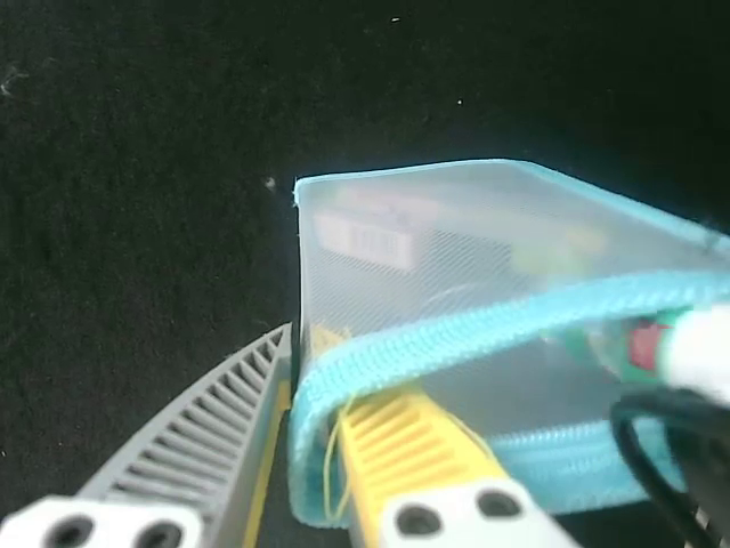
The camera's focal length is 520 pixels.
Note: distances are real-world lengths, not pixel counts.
<question>what is distance between the point at (62, 367) and the point at (607, 171)
Roughly is fine. Answer in a sentence.</question>
<answer>The 3D distance between the point at (62, 367) and the point at (607, 171) comes to 329 mm.</answer>
<question>Find the distance between the point at (62, 367) and the camera. Roughly is fine. Answer in a sentence.</question>
<answer>From the lens, the point at (62, 367) is about 300 mm away.</answer>
<question>Estimate, in the real 3D scene, the distance from the point at (292, 305) to the point at (89, 331). Roughly is fine. Answer in a sentence.</question>
<answer>A string stretched from the point at (292, 305) to the point at (89, 331) would measure 118 mm.</answer>
<question>How far does the camera sit from the point at (575, 69)? Roughly is fine. Answer in a sentence.</question>
<answer>The camera's distance to the point at (575, 69) comes out to 298 mm.</answer>
<question>I'd like to know the distance between the point at (501, 158) and the point at (25, 178). Roughly is fine. Answer in a sentence.</question>
<answer>The actual distance between the point at (501, 158) and the point at (25, 178) is close to 280 mm.</answer>
<question>distance from camera to the point at (607, 171)? Roughly is fine. Tell me briefly.</question>
<answer>The scene depth at the point at (607, 171) is 293 mm.</answer>
